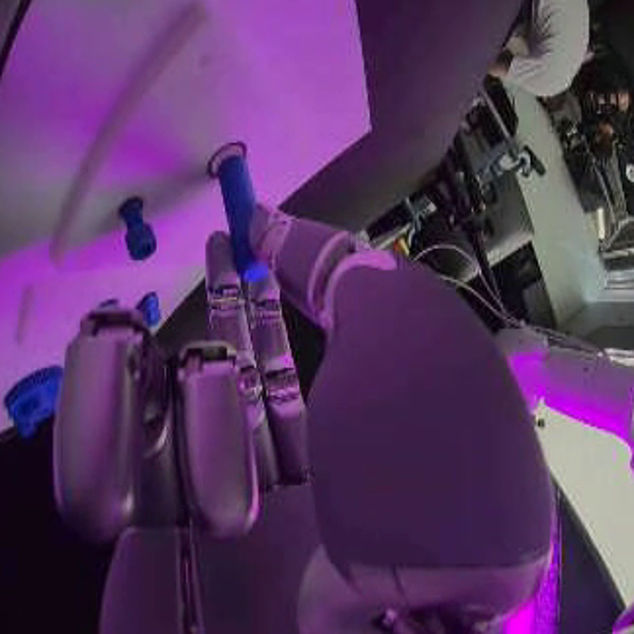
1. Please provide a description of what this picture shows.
A robotic hand holds a slim blue cylindrical object against a pale surface lit in purple, with other blue pieces nearby and a cluttered room in the background.
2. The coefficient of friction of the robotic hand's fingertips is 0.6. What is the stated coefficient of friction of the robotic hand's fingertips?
It is 0.6.
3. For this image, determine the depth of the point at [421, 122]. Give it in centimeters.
around 23.7 centimetres
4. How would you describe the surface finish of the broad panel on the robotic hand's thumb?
The panel has a plain, smooth finish with no visible pattern.
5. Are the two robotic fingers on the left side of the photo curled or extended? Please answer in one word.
Curled
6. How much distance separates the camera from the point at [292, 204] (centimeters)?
around 23.7 centimetres
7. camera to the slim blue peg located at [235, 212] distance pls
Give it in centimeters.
around 11.8 centimetres
